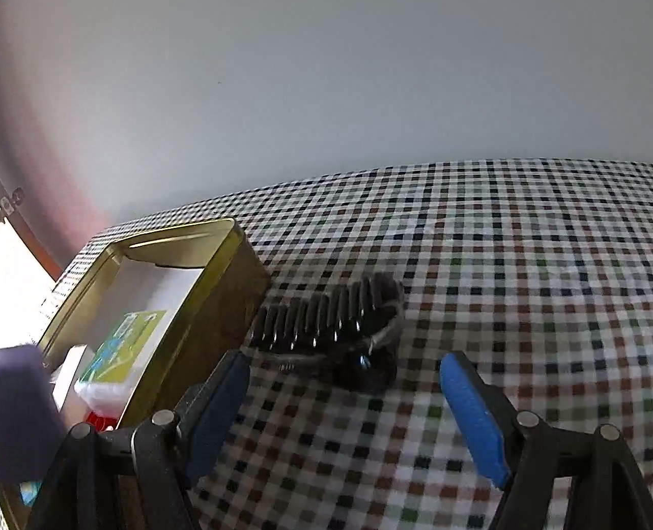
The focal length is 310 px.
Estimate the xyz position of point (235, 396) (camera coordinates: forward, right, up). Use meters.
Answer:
(0.095, -0.031, -0.044)

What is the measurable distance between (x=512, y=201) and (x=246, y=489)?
0.813ft

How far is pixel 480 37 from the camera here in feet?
0.60

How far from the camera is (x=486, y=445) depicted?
2.53 inches

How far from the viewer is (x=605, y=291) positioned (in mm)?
122

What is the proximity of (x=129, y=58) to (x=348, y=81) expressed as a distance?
294 millimetres

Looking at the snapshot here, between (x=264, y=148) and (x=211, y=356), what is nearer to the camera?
(x=211, y=356)

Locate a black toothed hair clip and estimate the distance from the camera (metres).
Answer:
(335,328), 0.122 metres

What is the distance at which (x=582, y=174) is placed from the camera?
19.6 centimetres

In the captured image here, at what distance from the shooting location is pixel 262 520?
0.10m

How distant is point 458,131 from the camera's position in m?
0.25

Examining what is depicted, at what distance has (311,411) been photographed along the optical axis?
13.8cm

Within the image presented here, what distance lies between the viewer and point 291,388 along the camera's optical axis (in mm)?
152

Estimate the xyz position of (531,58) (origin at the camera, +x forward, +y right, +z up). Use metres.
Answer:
(0.177, 0.167, 0.175)

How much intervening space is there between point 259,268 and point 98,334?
179 mm

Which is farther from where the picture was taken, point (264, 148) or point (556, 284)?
point (264, 148)

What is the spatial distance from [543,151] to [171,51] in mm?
406

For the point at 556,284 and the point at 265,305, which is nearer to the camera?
the point at 556,284
